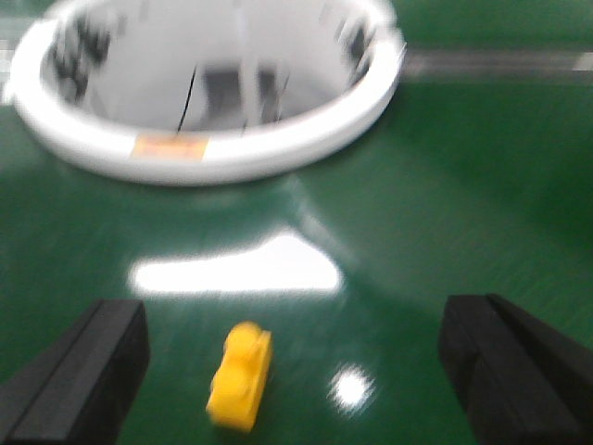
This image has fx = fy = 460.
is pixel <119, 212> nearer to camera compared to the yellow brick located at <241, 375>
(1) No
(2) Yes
1

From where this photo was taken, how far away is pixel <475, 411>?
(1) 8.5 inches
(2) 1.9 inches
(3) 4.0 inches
3

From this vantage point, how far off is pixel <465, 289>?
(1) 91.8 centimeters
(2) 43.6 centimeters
2

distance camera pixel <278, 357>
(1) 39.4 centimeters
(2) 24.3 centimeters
1

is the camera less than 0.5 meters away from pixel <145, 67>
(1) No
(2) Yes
1

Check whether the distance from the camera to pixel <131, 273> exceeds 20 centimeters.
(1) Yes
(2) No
1

